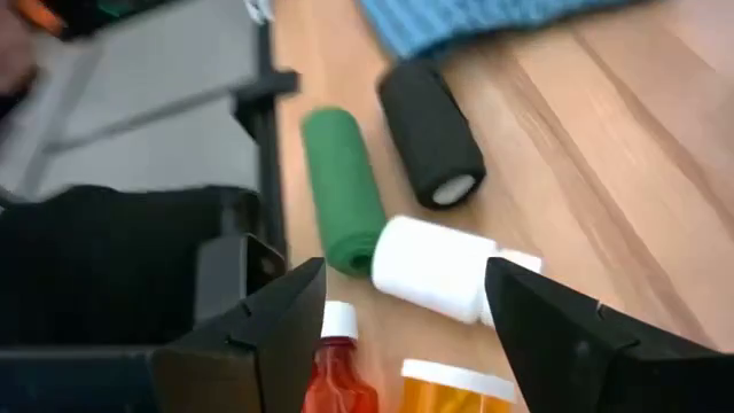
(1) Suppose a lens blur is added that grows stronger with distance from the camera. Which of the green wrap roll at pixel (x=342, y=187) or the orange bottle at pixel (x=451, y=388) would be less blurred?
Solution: the orange bottle
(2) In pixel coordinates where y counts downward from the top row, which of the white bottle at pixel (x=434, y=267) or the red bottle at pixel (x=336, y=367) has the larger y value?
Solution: the red bottle
